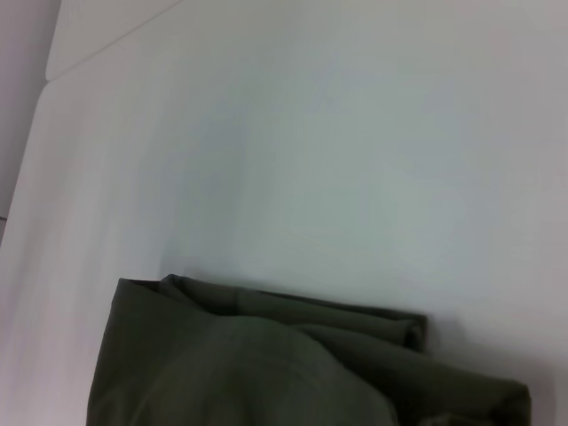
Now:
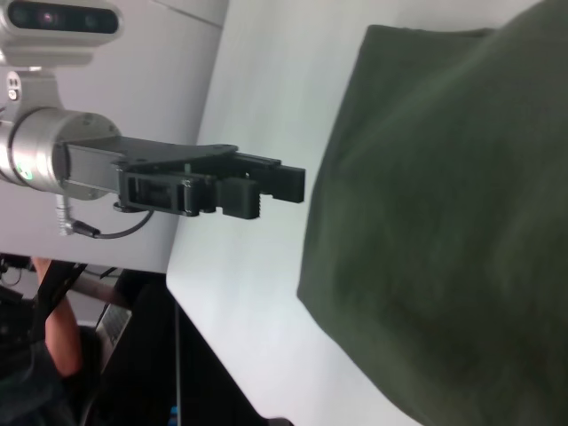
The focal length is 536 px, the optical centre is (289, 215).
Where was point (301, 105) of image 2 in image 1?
[86, 323]
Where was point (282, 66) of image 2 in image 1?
[67, 275]
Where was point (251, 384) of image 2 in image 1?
out of view
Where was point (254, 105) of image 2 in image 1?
[37, 314]
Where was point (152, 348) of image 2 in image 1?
out of view
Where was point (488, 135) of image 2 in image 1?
[256, 404]
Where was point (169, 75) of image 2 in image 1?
out of view
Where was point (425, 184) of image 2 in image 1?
out of view
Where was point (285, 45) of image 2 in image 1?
[69, 254]
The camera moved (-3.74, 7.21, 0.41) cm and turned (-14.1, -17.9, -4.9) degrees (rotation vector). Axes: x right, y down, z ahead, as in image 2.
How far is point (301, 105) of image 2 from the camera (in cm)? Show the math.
Match in image 1: (86, 323)
Lens distortion: small
With the camera's turn undone = (86, 323) rotated by (14.1, 17.9, 4.9) degrees = (262, 177)
Shift in y = 177 - 105 = 72 px
Pixels from centre = 177 - 215 = -38 px
Depth = (focal length × move down - pixels from centre × move ahead) / shift = (536 × 7.21 - (-38) × 0.41) / 72 = (3864.56 - (-15.58)) / 72 = 3880.14 / 72 = 53.9 cm
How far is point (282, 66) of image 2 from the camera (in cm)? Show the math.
Match in image 1: (67, 275)
Lens distortion: small
With the camera's turn undone = (67, 275) rotated by (14.1, 17.9, 4.9) degrees = (247, 131)
Shift in y = 131 - 66 = 65 px
Pixels from centre = 131 - 215 = -84 px
Depth = (focal length × move down - pixels from centre × move ahead) / shift = (536 × 7.21 - (-84) × 0.41) / 65 = (3864.56 - (-34.44)) / 65 = 3899 / 65 = 60.0 cm
